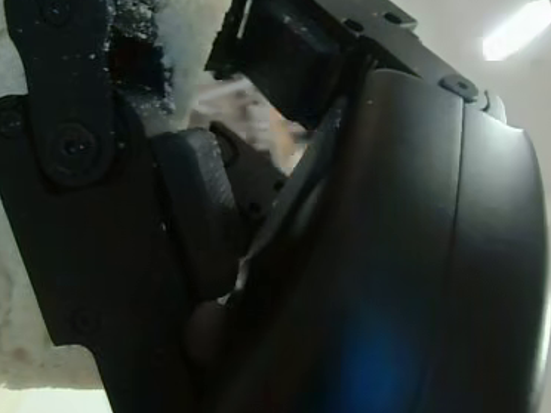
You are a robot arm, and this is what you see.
Along the viewing direction, how far away is pixel (150, 246) in cm? Round it. 7 centimeters.
At what distance from the camera does pixel (15, 162) appear in cm? Round it. 7 centimeters.
Tell me how far it is between pixel (150, 246) and pixel (15, 162). Give it in cm. Round it. 3 centimeters.
Using depth, how far is pixel (138, 234) from pixel (137, 169) in cm? Round it. 1 centimeter.
please estimate depth for pixel (138, 234)
Give it in cm. Round it. 7 centimeters.
depth from camera for pixel (120, 258)
Give it in cm. Round it. 7 centimeters.
Could you check if pixel (73, 101) is closer to the camera than 10 centimeters? (Y/N) Y.
What's the distance from my viewpoint to pixel (137, 169) in cm? Round it. 7 centimeters.
